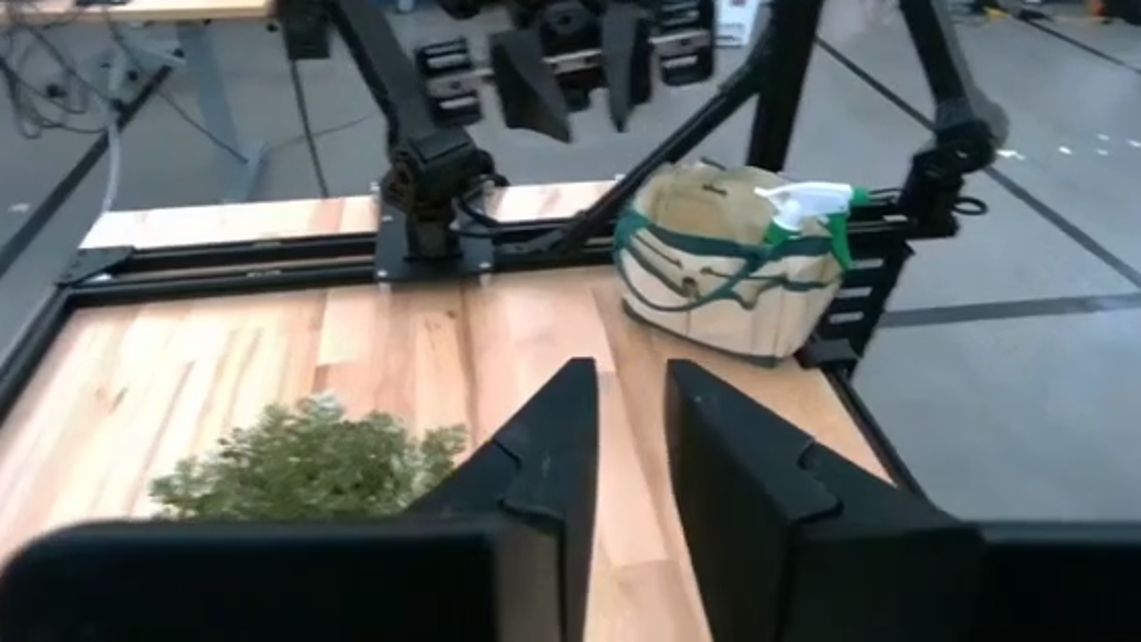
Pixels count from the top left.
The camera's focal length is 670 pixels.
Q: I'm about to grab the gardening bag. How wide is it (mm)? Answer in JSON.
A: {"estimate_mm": 205}
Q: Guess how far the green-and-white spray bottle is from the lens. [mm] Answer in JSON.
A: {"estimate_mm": 579}
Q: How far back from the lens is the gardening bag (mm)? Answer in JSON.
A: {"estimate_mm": 569}
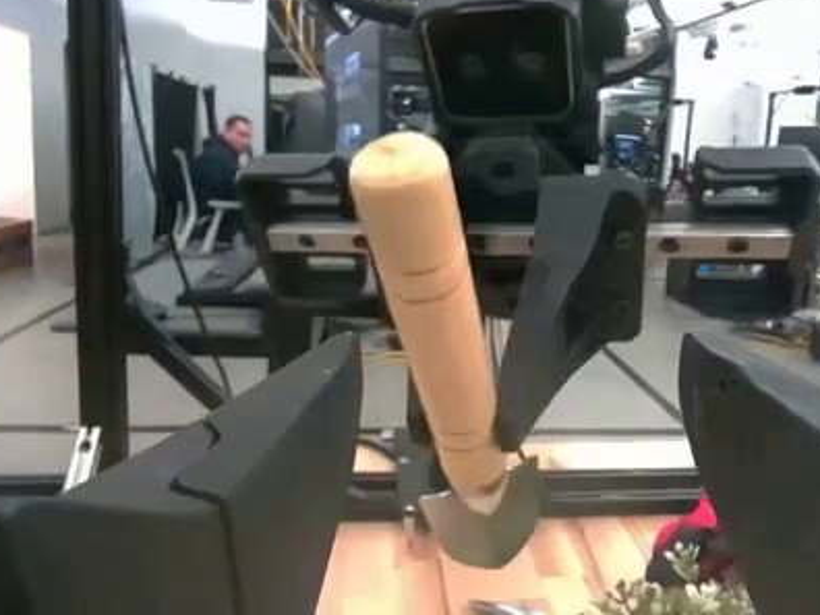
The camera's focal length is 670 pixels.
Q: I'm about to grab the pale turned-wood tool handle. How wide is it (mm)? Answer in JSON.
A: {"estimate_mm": 15}
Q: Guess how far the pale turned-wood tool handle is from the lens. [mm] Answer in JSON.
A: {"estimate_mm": 106}
